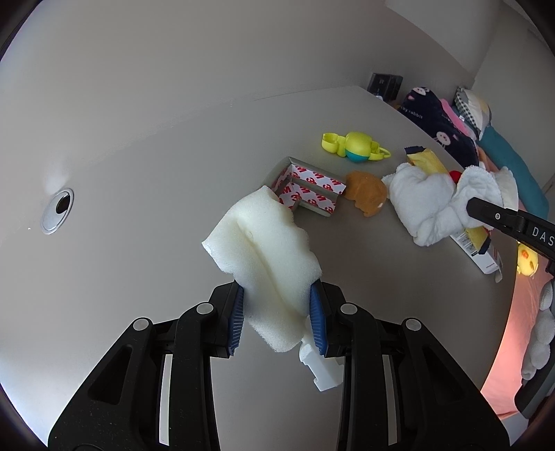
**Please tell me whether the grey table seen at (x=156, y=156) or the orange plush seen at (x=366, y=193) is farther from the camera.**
The grey table

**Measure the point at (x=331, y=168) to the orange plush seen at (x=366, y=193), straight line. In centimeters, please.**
5.8cm

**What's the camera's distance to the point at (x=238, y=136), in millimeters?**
234mm

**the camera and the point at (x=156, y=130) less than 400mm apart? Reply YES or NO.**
YES

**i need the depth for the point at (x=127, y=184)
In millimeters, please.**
182mm

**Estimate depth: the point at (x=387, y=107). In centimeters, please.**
35.3cm

